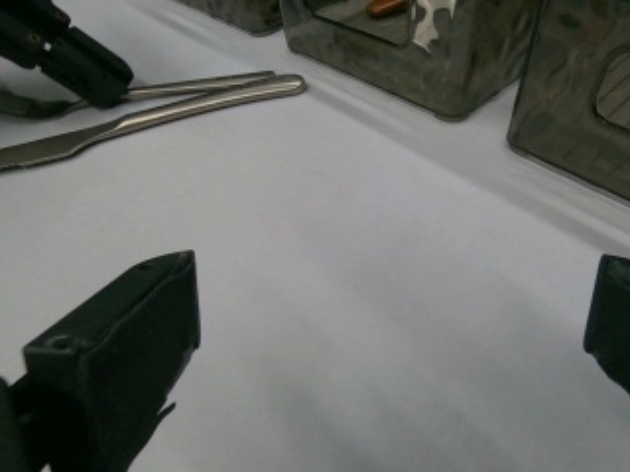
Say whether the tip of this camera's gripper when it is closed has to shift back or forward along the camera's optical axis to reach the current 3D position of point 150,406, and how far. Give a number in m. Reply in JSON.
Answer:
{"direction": "back", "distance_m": 0.040}

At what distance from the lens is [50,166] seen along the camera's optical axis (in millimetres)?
245

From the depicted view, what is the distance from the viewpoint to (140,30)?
1.189ft

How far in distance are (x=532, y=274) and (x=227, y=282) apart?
0.383 ft

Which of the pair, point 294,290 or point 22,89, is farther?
point 22,89

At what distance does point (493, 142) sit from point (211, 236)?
142 mm

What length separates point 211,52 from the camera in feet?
1.042

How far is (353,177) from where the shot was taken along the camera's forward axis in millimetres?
203

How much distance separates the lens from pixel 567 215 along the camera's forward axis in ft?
0.552

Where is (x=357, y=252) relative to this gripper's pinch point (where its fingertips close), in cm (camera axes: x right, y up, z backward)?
(0.0, 0.0, -6.1)

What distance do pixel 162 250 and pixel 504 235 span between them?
14.4cm

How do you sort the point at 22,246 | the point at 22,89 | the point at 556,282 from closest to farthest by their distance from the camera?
the point at 556,282 → the point at 22,246 → the point at 22,89

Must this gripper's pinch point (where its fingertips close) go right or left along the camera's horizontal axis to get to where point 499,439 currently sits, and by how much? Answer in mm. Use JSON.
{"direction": "right", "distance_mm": 35}

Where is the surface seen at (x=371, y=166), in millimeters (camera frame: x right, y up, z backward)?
(28, 34, -207)

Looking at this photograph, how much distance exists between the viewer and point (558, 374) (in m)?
0.127

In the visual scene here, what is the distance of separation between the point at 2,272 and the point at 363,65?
0.207 m

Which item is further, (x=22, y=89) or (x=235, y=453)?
(x=22, y=89)

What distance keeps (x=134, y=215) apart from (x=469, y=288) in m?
0.153

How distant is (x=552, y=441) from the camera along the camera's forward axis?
11.5cm

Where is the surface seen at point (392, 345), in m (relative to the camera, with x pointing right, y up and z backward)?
(0.027, -0.037, -0.143)

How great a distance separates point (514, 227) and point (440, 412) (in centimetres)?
8.3

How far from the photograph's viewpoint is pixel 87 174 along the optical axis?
235 millimetres

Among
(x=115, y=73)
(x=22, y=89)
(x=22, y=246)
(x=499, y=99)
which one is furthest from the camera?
(x=22, y=89)

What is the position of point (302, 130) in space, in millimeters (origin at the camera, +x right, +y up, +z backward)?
(-6, 57, -235)

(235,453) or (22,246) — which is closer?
(235,453)

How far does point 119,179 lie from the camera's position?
0.228m

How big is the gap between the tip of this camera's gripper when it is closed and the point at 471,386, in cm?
5.4
